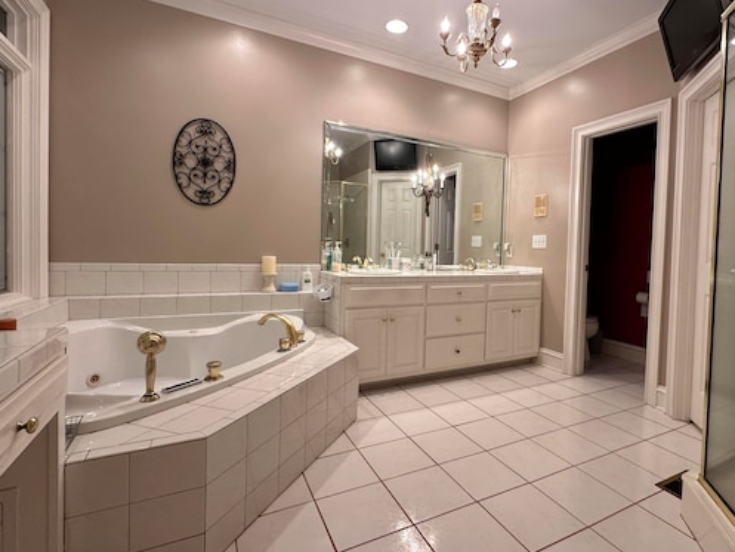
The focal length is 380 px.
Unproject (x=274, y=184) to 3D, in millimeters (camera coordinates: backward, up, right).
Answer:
(-2960, 699, -680)

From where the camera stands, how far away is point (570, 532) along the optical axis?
1.42 metres

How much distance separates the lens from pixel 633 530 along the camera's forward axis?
141cm

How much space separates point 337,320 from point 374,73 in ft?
6.81

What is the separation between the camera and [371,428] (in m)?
2.29

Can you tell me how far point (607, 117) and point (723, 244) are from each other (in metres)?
1.77

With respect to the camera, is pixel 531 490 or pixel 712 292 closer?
pixel 712 292

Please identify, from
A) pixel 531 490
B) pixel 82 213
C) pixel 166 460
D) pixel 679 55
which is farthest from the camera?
pixel 82 213

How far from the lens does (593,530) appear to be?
56.0 inches

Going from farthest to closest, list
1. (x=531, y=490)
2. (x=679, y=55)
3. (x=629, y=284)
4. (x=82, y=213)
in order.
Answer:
1. (x=629, y=284)
2. (x=82, y=213)
3. (x=679, y=55)
4. (x=531, y=490)

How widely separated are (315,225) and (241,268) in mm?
638

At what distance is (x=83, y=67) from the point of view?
2.49 m

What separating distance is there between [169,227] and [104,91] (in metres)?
0.90

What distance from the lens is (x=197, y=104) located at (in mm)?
2730

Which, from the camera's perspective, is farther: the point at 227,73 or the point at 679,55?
the point at 227,73

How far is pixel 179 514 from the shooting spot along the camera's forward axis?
131 cm

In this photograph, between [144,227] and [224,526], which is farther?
[144,227]

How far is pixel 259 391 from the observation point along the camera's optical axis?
5.57 feet

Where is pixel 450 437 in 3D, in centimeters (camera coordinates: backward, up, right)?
(-216, -90, 48)

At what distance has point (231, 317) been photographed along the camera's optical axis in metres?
2.75

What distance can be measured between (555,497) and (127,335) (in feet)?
8.09

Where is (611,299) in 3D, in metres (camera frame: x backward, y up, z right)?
(-3.85, -0.25, 2.63)

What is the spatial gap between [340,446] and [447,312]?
1.33 m
